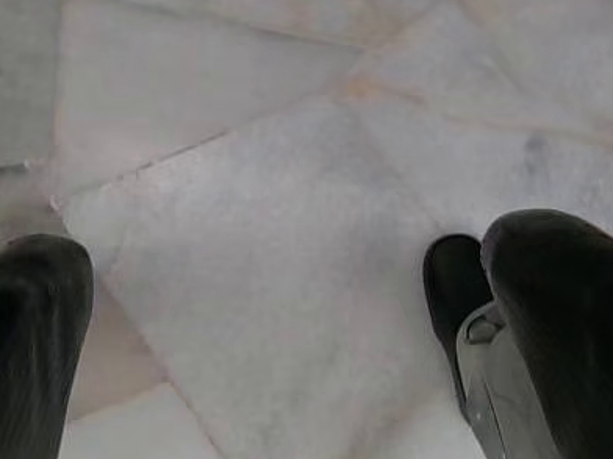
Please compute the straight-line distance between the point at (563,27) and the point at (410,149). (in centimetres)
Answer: 18
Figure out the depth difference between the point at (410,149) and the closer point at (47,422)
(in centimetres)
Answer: 56
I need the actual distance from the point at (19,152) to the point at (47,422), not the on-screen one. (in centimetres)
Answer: 67
